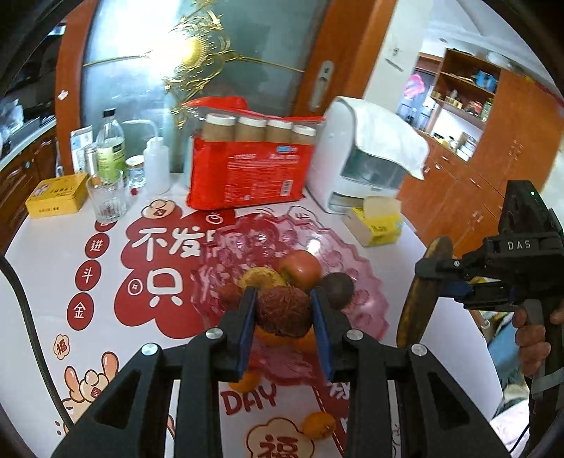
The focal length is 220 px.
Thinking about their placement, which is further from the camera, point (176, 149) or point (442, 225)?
point (442, 225)

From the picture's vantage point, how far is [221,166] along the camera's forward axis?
0.378 metres

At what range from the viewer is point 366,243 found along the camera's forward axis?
0.482m

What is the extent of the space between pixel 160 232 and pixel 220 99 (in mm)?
277

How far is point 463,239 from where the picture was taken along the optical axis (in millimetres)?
1316

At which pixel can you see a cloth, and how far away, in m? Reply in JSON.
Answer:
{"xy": [379, 129], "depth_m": 0.400}

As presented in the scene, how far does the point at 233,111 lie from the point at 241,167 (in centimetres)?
11.2

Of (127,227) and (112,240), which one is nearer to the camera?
(112,240)

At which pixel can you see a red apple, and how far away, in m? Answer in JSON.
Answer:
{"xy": [301, 269], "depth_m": 0.314}

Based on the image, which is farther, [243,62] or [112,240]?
[243,62]

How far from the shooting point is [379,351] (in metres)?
0.063

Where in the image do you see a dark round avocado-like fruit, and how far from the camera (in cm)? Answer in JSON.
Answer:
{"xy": [338, 289], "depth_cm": 29.2}

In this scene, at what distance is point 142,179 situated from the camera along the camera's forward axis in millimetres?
429

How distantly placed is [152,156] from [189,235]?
0.644ft

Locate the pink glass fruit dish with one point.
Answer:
(356, 282)

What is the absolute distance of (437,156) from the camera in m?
1.480

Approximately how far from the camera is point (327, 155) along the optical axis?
48.9 cm

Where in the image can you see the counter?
(46,253)

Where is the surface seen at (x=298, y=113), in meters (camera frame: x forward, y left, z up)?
(0.527, -0.049, 0.347)

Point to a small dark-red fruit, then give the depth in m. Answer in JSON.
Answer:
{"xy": [230, 292], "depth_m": 0.250}

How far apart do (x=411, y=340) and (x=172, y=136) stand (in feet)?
2.075

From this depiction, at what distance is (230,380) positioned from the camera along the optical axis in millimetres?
64

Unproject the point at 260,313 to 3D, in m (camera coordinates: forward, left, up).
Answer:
(0.104, 0.010, -0.037)
